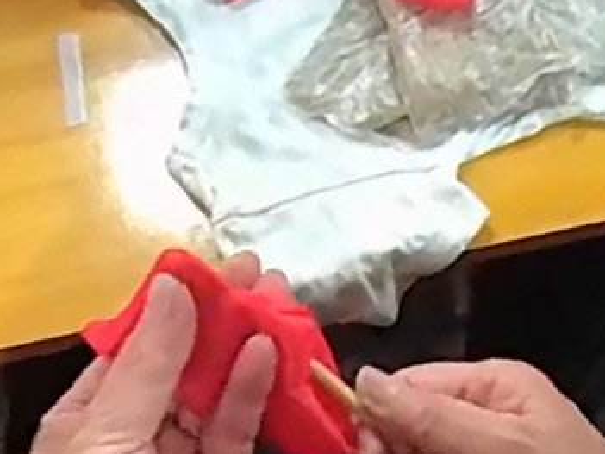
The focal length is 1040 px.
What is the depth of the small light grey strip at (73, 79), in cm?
52.5
